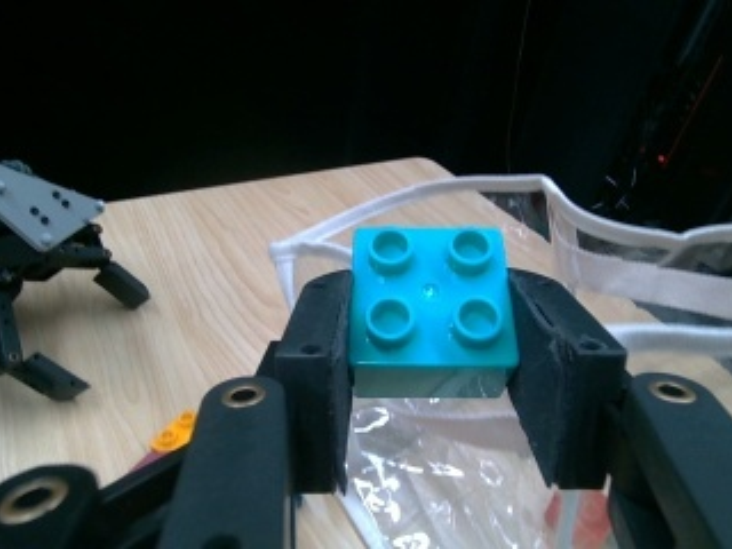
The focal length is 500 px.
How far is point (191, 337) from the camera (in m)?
0.393
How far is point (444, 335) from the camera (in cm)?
9.5
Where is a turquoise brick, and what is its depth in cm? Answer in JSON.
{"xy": [431, 309], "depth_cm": 9.8}
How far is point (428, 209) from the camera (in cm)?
62.5
